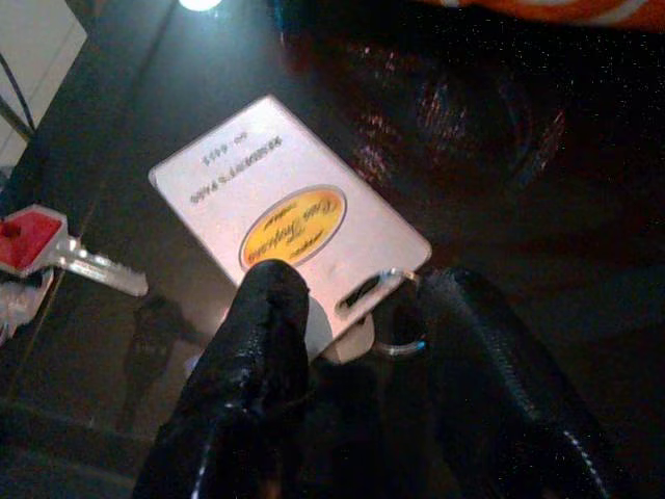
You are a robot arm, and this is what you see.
Roughly how far is the white key tag seen at [282, 213] from pixel [608, 20] in the actual scene?
(1) 109 cm
(2) 54 cm
(3) 27 cm
(4) 14 cm
Answer:
4
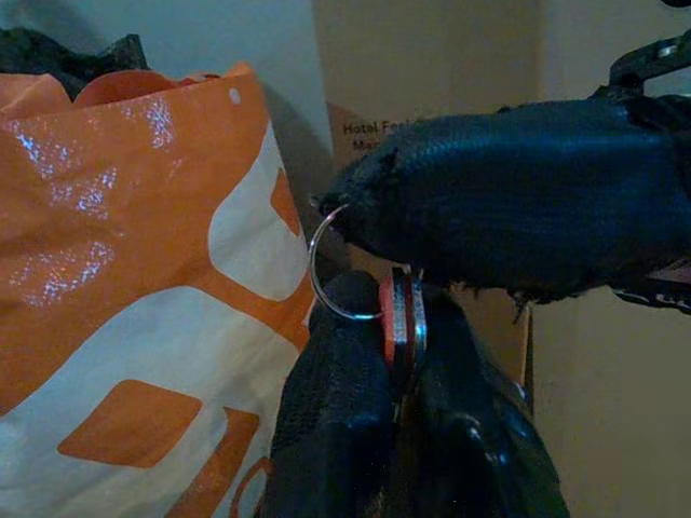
Roughly how far is pixel [668, 139] from the keys seen at [402, 325] in the actual scene? I need it in centimetres.
Answer:
5 cm
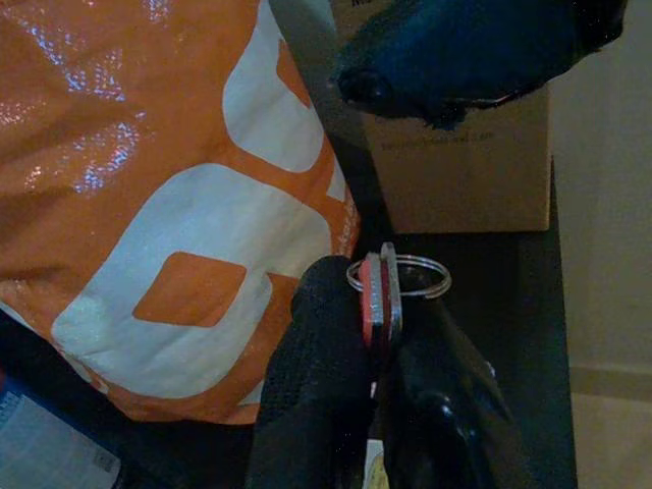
Roughly how far is the keys seen at [379, 304] from pixel [586, 52] in the actual scene?
(1) 15 cm
(2) 4 cm
(3) 8 cm
(4) 29 cm
Answer:
3
